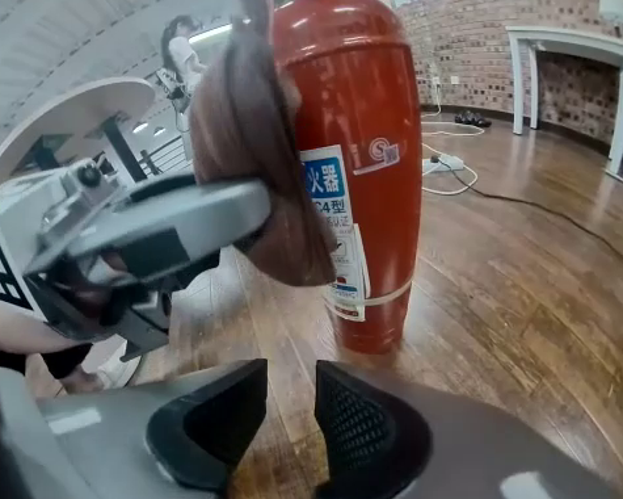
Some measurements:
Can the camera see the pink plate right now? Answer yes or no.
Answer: No.
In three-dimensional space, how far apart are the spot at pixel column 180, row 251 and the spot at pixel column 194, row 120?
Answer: Around 76 mm.
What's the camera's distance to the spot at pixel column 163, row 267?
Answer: Around 95 mm.
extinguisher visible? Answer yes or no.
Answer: Yes.
